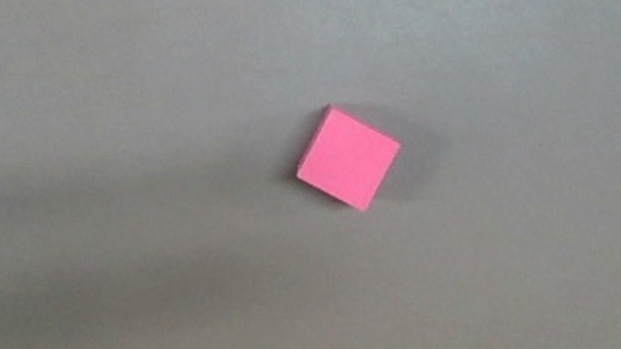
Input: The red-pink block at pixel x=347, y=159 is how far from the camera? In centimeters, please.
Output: Approximately 58.3 cm
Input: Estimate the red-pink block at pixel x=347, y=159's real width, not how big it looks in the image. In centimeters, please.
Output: Approximately 6.2 cm
